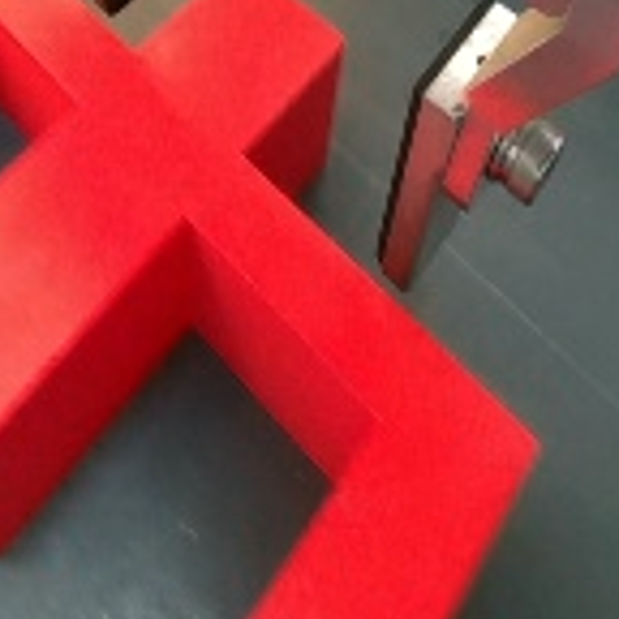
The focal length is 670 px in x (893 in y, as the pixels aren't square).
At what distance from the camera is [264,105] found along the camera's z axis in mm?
131

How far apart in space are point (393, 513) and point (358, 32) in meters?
0.114

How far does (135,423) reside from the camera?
0.134 m

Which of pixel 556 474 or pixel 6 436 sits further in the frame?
pixel 556 474

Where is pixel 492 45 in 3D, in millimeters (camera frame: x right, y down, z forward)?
(31, -34, 118)

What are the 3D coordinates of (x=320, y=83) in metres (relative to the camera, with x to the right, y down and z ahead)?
(0.002, -0.036, 0.140)

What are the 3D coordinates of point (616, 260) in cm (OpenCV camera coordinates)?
(7.0, -0.9, 16.3)

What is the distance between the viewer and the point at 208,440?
13.4 cm

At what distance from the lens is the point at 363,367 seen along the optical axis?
0.111 metres

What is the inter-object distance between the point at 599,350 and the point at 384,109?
0.065 meters

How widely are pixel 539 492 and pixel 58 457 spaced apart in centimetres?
9.3

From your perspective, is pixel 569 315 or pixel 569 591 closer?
pixel 569 591

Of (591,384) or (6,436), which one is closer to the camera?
(6,436)

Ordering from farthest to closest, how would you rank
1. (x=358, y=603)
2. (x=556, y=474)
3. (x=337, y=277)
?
(x=556, y=474) → (x=337, y=277) → (x=358, y=603)

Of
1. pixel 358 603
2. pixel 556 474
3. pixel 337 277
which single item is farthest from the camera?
pixel 556 474

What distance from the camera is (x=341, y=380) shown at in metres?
0.110

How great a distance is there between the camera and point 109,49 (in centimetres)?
13.2

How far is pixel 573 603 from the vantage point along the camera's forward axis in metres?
0.132

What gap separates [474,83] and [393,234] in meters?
0.035

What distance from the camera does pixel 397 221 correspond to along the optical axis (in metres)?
0.138

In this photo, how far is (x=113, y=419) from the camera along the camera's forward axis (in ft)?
0.437

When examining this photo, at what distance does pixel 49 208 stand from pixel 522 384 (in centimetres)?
9.9
